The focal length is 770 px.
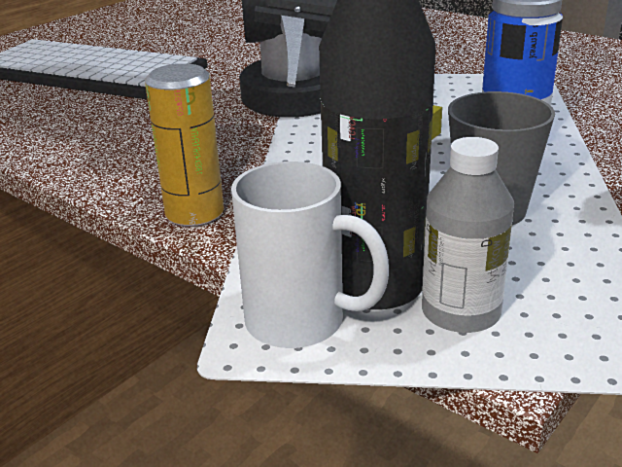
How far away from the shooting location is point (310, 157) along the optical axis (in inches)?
31.08

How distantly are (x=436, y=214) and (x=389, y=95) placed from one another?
3.33 inches

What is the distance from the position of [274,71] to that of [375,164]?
1.369ft

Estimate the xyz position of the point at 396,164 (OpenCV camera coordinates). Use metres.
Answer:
(0.056, -0.045, 0.503)

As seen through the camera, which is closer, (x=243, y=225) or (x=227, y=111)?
(x=243, y=225)

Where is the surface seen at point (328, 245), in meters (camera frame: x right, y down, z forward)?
(0.012, 0.008, 0.500)

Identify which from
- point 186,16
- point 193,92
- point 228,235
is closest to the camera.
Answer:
point 193,92

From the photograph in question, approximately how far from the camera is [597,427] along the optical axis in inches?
59.72

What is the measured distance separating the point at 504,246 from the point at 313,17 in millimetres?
254

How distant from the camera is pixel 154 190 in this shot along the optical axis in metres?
0.741

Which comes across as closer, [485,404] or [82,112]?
[485,404]

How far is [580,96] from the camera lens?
0.909 metres

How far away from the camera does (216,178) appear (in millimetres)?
666

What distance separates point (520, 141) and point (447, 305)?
0.523 ft

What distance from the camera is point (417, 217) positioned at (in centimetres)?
53.5

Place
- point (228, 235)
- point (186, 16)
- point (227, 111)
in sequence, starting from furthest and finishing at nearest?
1. point (186, 16)
2. point (227, 111)
3. point (228, 235)

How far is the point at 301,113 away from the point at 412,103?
1.317ft

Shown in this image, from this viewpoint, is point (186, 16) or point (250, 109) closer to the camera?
point (250, 109)

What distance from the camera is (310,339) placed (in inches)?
20.75

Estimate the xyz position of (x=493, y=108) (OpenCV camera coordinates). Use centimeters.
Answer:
(16.0, -11.0, 67.3)

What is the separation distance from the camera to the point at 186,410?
1.599m

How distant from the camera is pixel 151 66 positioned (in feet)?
3.303

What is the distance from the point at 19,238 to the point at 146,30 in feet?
1.453
